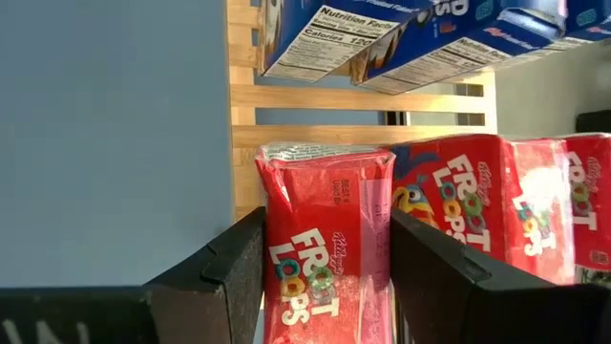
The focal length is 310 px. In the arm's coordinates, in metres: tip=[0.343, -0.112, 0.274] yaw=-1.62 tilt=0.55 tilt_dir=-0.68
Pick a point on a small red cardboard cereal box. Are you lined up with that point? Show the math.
Small red cardboard cereal box: pixel (325, 240)
Going straight down, the gripper lands at: (333, 222)
Error right in the image ~ -0.011 m
Error up in the image ~ -0.004 m
Image right, in the arm's axes = (cos(yaw), sin(yaw)) = (cos(-1.62), sin(-1.62)) = (-0.049, -0.999)
Image up, in the arm's axes = (-sin(yaw), cos(yaw)) = (0.999, -0.049)
Move = error right * image right + error up * image up = -0.011 * (-0.049, -0.999) + (-0.004) * (0.999, -0.049) = (-0.003, 0.011) m
Target = tip + move = (0.343, -0.112) + (-0.003, 0.011) = (0.340, -0.101) m
Distance to move = sqrt((-0.003)**2 + 0.011**2) = 0.011 m
Lined up (within 0.02 m)? 0.011 < 0.02, so yes
